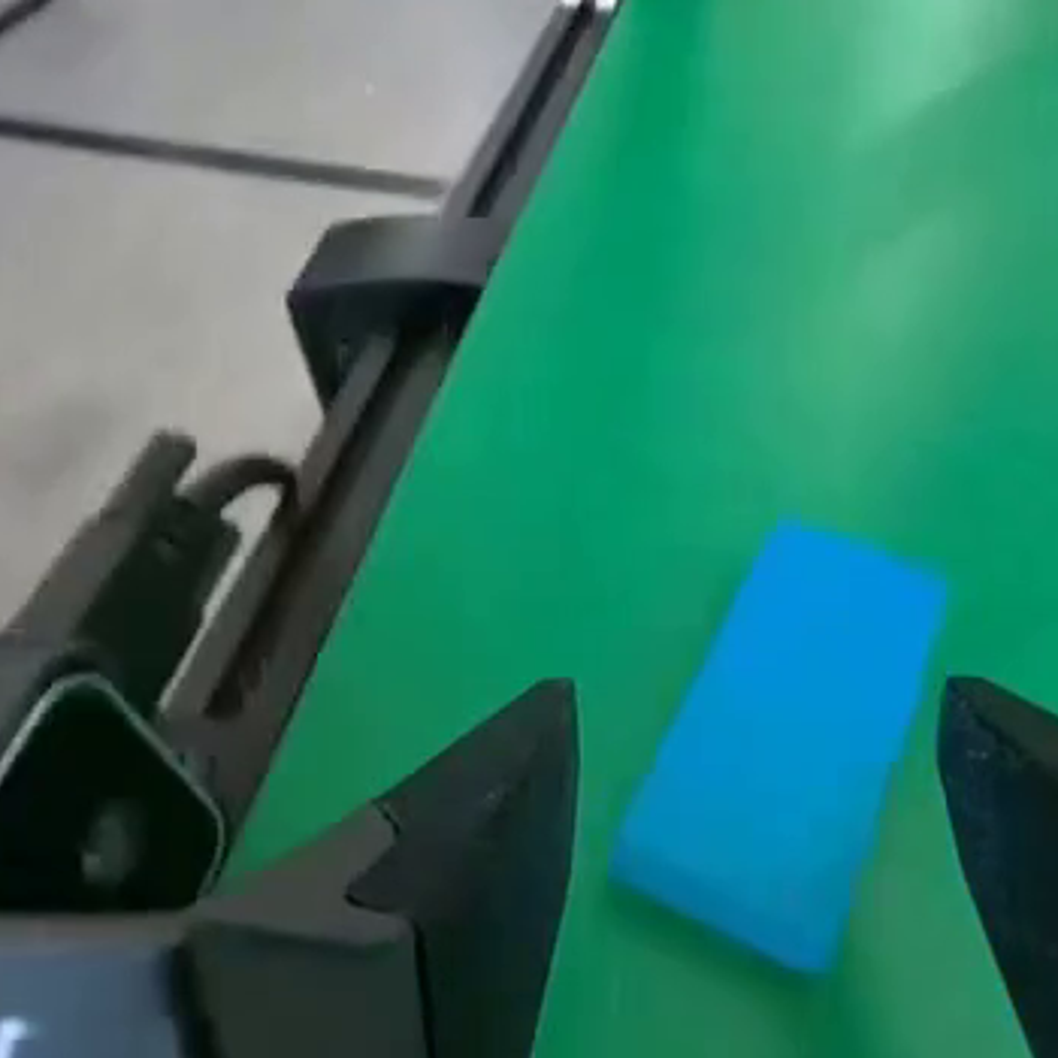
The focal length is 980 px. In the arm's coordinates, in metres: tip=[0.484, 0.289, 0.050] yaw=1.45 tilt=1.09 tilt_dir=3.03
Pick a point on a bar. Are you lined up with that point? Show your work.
Bar: at (784, 742)
Going straight down, the gripper lands at: (745, 807)
Gap right in the picture ≈ 0.006 m
Gap up in the picture ≈ 0.010 m
Picture right, in the arm's axes = (cos(yaw), sin(yaw)) = (cos(1.45), sin(1.45)) = (0.121, 0.993)
Picture up, in the arm's axes = (-sin(yaw), cos(yaw)) = (-0.993, 0.121)
Move = gap right · picture right + gap up · picture up = 0.006 · (0.121, 0.993) + 0.010 · (-0.993, 0.121) = (-0.009, 0.007) m
New position = tip + move = (0.484, 0.289) + (-0.009, 0.007) = (0.475, 0.296) m
Length of the move = √((-0.009)² + 0.007²) = 0.011 m
Lined up (within 0.02 m)? 0.011 < 0.02, so yes
